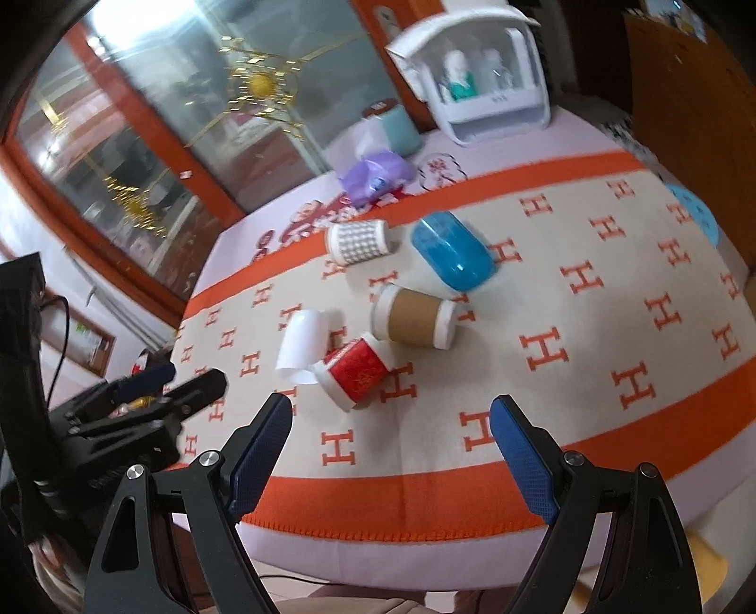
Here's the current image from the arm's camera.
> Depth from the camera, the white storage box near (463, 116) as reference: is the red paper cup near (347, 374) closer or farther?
closer
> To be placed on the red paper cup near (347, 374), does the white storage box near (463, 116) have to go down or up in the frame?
down
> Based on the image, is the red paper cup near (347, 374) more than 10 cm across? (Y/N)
N
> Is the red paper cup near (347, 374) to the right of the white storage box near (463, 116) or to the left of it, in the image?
left
